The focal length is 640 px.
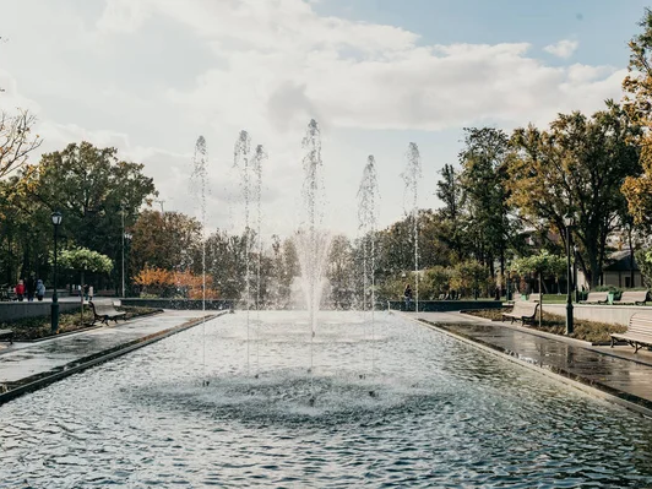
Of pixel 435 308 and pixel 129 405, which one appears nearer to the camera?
pixel 129 405

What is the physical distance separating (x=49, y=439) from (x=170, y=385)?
13.0ft

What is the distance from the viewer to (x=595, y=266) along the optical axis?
45.5m

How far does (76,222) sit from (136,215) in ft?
22.0

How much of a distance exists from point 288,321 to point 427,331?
7.61 metres

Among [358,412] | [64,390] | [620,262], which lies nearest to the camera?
[358,412]

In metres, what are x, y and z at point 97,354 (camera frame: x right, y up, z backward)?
(-5.37, -2.59, -15.04)

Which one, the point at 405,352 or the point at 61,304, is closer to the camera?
the point at 405,352

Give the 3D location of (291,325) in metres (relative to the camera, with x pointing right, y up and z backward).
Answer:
(-1.48, -3.42, -27.15)

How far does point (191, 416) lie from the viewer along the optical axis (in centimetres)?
893

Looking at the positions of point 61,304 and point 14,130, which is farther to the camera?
point 14,130

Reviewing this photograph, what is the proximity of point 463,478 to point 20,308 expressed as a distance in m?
22.7

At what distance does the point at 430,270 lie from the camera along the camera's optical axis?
153 ft

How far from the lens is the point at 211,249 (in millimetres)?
71563

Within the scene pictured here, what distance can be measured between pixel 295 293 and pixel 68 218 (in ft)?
96.0

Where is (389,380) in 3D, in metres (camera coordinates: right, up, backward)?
(1.18, -2.55, -12.07)

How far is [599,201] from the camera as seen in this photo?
44.4 m

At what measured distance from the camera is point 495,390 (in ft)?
36.5

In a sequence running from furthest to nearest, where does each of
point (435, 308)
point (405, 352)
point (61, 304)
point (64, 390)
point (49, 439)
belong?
point (435, 308) → point (61, 304) → point (405, 352) → point (64, 390) → point (49, 439)

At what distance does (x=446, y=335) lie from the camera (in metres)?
22.5

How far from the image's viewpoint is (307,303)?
1855 inches

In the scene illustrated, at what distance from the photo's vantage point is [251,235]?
75688 millimetres

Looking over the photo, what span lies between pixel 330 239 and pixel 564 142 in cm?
1733
